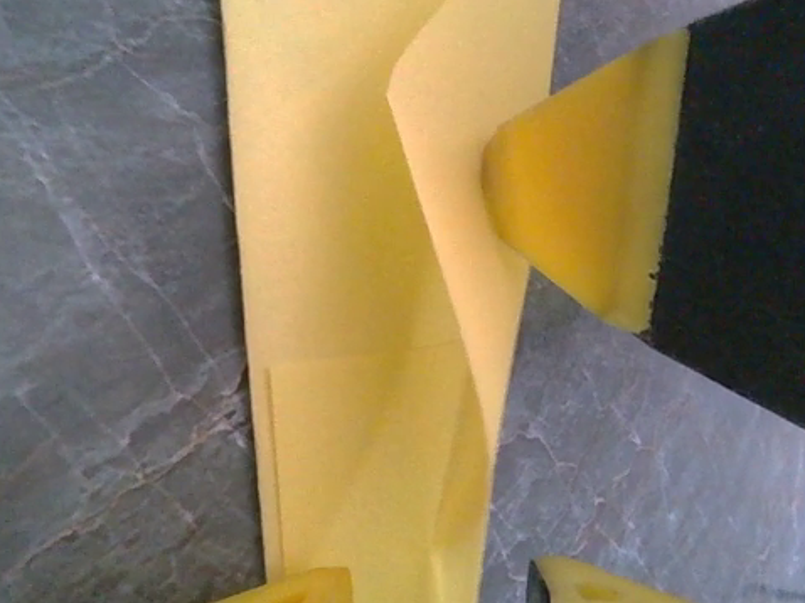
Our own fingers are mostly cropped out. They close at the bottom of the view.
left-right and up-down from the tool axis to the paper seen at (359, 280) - left 1.4 centimetres; up 3.5 centimetres
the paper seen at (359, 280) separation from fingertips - 5.0 centimetres
